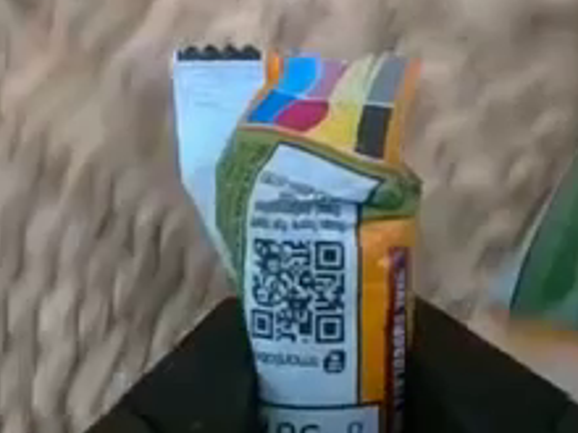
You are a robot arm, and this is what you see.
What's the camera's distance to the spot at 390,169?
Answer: 87 millimeters.
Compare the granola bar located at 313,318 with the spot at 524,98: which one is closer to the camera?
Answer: The granola bar located at 313,318.
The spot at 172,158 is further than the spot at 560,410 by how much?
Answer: 45 millimeters.
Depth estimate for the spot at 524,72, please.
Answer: 143 millimeters.
